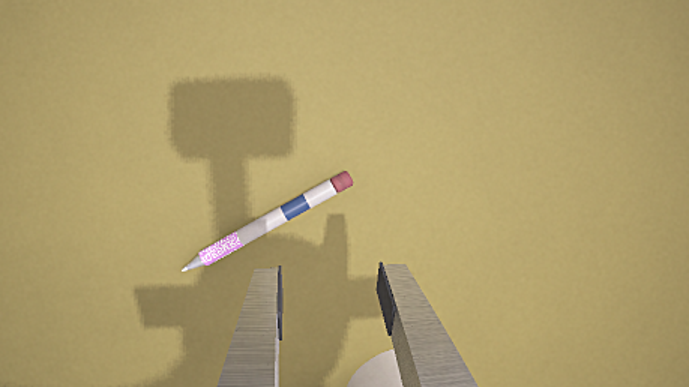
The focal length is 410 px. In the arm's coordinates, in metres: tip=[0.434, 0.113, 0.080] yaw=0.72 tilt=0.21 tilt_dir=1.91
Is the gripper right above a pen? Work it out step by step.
Pen: pixel (272, 219)
Spot straight below the gripper: (303, 205)
Offset right in the picture ~ -0.014 m
Offset up in the picture ~ -0.006 m
Picture right, in the arm's axes = (cos(yaw), sin(yaw)) = (cos(0.72), sin(0.72)) = (0.752, 0.659)
Picture up, in the arm's axes = (-sin(yaw), cos(yaw)) = (-0.659, 0.752)
Move = offset right * picture right + offset up * picture up = -0.014 * (0.752, 0.659) + (-0.006) * (-0.659, 0.752) = (-0.007, -0.014) m
New position = tip + move = (0.434, 0.113) + (-0.007, -0.014) = (0.427, 0.099) m
Distance to move = sqrt((-0.007)**2 + (-0.014)**2) = 0.016 m
Lined up (within 0.02 m)? 0.016 < 0.02, so yes
